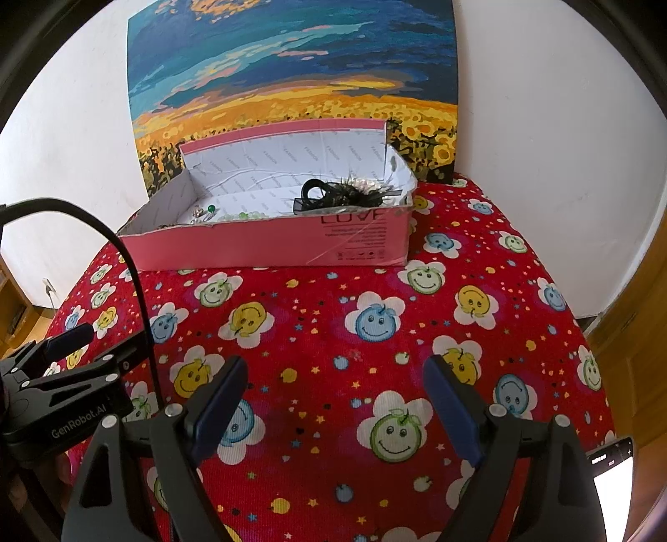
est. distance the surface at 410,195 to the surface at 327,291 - 3.7 inches
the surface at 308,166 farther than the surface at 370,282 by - 4.5 inches
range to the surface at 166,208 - 10.5 inches
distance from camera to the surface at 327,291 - 7.3 inches
